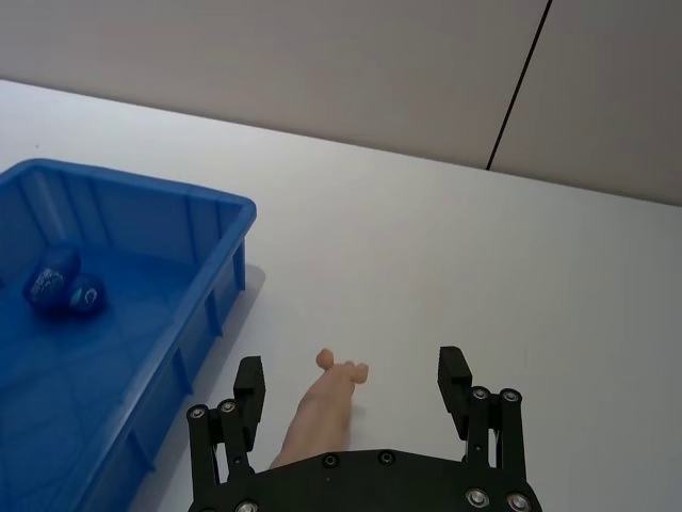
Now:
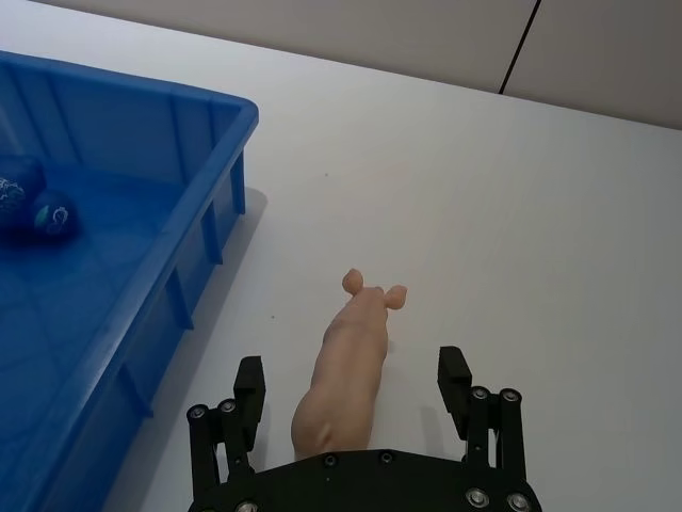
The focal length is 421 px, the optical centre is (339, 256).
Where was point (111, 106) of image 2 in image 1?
[137, 202]
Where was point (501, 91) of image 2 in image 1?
[488, 166]
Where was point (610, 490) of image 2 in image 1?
out of view
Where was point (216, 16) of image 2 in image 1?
[234, 106]
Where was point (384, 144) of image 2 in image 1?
[374, 222]
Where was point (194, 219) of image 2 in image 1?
[195, 308]
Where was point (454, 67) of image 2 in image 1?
[443, 148]
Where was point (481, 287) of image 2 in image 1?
hidden
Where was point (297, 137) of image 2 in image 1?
[297, 216]
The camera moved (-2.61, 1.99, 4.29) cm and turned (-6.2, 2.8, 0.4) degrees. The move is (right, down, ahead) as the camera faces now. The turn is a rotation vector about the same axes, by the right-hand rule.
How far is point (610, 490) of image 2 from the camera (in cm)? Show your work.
Same point in image 1: out of view, so can't triangulate
Depth by eye ≈ 19.1 cm
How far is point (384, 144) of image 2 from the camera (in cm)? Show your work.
Same point in image 1: (374, 222)
Lens distortion: small
Corrected for the turn = (374, 222) rotated by (6.2, -2.8, -0.4) degrees = (353, 176)
Parallax in y = 176 − 144 = 32 px
Pixels from centre = 176 − 256 = -80 px
Depth = (focal length × move down − pixels from centre × move ahead) / parallax = (421 × 1.99 − (-80) × 4.29) / 32 = (837.79 − (-343.2)) / 32 = 1180.99 / 32 = 36.9 cm
